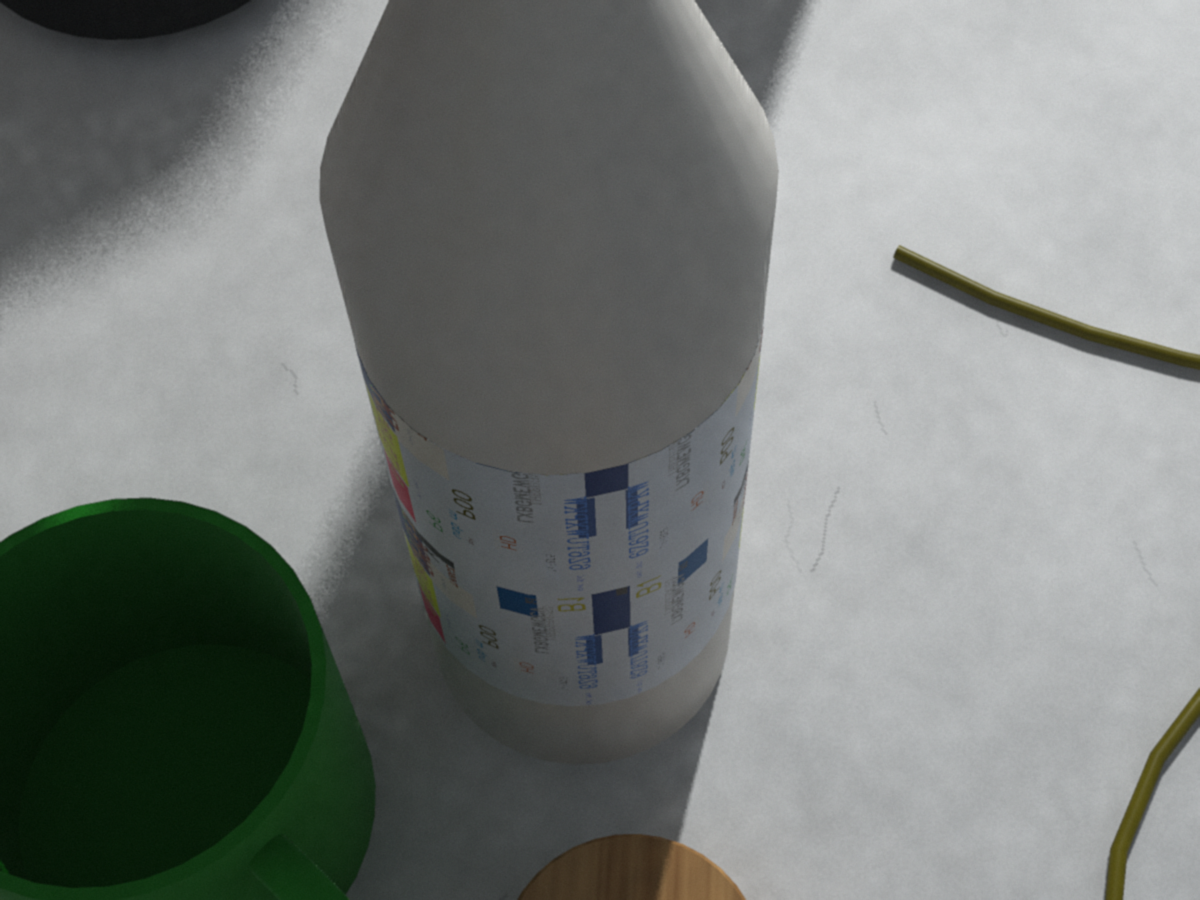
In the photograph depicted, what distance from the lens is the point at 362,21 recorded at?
55.9 centimetres

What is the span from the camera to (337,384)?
49.4 cm

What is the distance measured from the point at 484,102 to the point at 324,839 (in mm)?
199

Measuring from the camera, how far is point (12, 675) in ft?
1.355

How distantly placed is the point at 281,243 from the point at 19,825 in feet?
0.592

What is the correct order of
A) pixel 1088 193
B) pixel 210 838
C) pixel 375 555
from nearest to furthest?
pixel 210 838 < pixel 375 555 < pixel 1088 193

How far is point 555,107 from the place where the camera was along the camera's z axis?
0.250 metres

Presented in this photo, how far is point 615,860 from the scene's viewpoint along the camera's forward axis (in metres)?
0.402

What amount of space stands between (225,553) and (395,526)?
0.261 feet

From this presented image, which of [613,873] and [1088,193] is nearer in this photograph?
[613,873]

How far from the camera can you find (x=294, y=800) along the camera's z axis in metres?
0.362

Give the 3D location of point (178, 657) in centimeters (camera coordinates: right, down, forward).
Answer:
(-10.6, 5.2, 45.1)

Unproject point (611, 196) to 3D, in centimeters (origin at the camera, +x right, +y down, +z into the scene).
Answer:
(0.2, -3.7, 26.1)

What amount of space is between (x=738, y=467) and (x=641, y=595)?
0.033 metres

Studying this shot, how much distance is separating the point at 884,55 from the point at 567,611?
0.857 feet

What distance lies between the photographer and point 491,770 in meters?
0.439

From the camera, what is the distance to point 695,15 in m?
0.267

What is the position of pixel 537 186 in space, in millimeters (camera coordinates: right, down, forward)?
(-9, -38, 257)

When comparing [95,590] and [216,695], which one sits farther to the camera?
[216,695]

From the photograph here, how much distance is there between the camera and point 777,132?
1.751 ft

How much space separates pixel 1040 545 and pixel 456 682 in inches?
6.18

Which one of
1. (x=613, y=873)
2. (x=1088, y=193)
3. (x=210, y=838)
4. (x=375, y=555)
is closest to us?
(x=613, y=873)

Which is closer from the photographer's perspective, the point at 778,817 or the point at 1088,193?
the point at 778,817
